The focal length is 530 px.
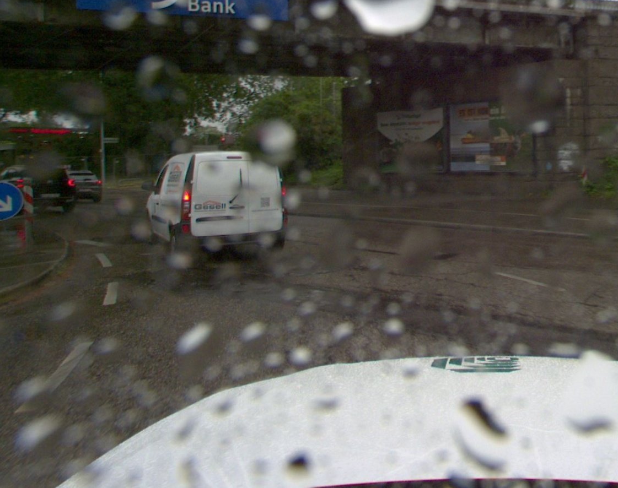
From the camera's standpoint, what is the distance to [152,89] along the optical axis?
4093 centimetres

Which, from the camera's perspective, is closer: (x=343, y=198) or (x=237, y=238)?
(x=237, y=238)

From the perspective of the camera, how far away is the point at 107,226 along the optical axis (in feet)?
34.1

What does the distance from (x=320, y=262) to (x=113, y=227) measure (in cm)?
364

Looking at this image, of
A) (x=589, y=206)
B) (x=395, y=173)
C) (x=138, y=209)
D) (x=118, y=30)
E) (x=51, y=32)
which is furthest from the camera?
(x=395, y=173)

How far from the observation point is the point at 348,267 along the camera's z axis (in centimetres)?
816

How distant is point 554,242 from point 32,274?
8.68 m

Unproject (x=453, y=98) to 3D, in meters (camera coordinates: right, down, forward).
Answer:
(5.42, -5.41, 19.47)

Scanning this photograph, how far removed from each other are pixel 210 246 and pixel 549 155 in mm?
12395

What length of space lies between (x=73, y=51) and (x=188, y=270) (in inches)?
539

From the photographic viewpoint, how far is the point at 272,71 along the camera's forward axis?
23737 mm

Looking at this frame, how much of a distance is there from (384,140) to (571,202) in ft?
31.4

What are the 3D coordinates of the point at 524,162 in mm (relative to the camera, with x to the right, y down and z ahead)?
(7355, -2637, 17303)

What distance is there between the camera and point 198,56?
19818 millimetres

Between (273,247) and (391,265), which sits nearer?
(391,265)

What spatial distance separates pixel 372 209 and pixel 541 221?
581 cm

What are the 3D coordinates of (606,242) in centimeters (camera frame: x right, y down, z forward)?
(556, 9, 923)

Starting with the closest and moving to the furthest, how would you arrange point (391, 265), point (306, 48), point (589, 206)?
point (391, 265) < point (589, 206) < point (306, 48)

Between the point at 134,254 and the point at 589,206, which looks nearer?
the point at 134,254

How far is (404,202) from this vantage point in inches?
695

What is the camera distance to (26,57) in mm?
23450

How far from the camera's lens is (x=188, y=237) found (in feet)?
29.1

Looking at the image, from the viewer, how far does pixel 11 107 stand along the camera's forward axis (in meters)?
70.3
